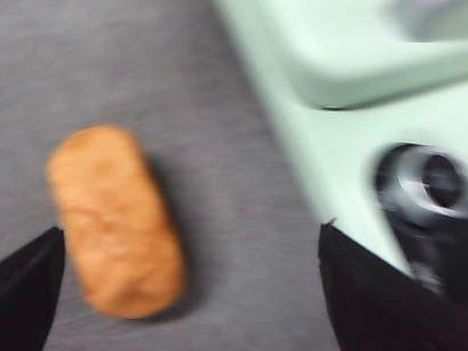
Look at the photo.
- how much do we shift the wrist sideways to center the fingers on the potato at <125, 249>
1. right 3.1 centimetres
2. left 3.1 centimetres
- 2
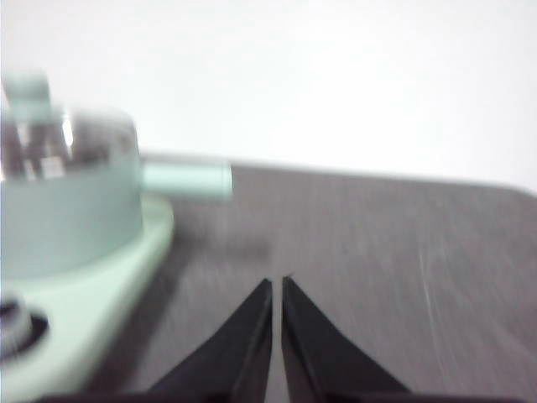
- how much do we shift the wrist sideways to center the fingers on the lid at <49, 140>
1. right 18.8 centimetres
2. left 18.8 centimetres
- 2
